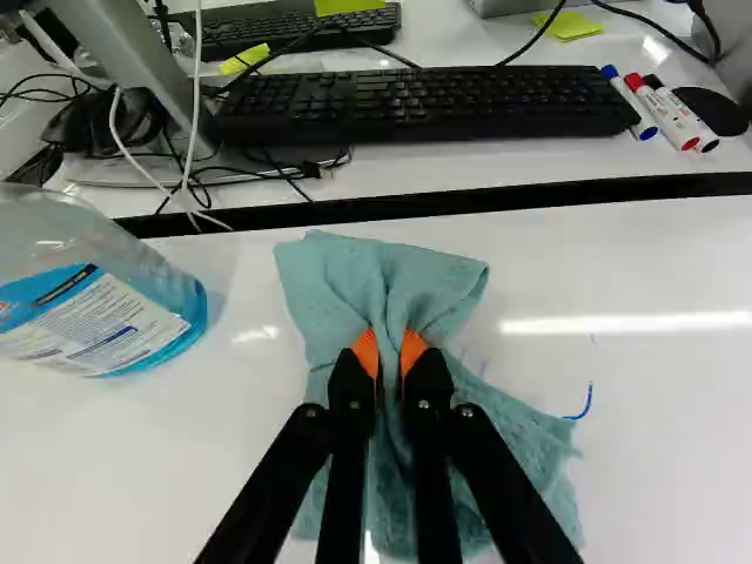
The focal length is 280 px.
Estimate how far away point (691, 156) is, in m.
0.273
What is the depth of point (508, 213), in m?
0.265
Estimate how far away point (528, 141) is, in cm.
29.8
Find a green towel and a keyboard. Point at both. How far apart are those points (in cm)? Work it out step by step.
Green towel: pixel (346, 284), depth ≈ 17.3 cm
Keyboard: pixel (461, 102), depth ≈ 29.0 cm
Offset in the image plane ≈ 21.9 cm
Depth offset = 29.0 − 17.3 = 11.7 cm
Total distance = √(offset in the image plane² + depth offset²) = √(21.9² + 11.7²) = 24.8 cm
